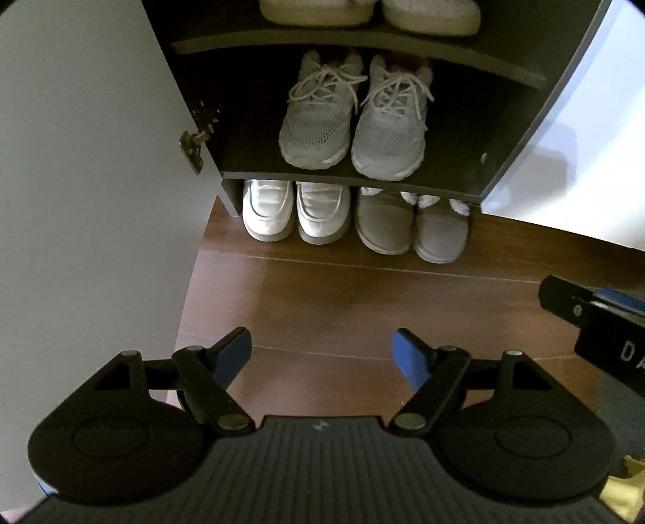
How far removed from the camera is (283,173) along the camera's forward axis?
1.261 ft

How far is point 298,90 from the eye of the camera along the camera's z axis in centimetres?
35.7

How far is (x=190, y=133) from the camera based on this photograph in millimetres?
313

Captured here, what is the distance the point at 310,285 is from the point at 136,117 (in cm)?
33.4

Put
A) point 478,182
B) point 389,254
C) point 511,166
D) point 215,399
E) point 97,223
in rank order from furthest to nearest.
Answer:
point 389,254
point 478,182
point 511,166
point 97,223
point 215,399

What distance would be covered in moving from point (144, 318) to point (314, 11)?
0.332 metres

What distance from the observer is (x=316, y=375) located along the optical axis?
42.0 cm

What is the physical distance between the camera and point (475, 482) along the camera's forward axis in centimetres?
3.8

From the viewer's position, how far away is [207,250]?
0.484 m

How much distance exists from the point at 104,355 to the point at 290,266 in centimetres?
30.9

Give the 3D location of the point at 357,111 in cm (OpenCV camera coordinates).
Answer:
(4.4, -20.4, 36.5)

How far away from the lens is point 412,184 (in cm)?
37.8

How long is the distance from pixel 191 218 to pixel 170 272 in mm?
76

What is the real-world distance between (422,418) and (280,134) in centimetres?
37.9

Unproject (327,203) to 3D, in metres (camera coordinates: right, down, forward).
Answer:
(0.005, -0.095, 0.465)

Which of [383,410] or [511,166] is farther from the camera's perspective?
[383,410]

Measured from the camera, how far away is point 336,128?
0.345m

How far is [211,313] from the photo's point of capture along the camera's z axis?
451 millimetres

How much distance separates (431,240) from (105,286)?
1.445 feet

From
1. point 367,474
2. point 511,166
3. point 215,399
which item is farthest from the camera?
point 511,166

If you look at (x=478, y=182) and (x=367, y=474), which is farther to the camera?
(x=478, y=182)

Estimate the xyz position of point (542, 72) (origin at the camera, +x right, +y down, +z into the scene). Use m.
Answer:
(0.209, -0.184, 0.185)

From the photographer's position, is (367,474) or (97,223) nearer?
(367,474)
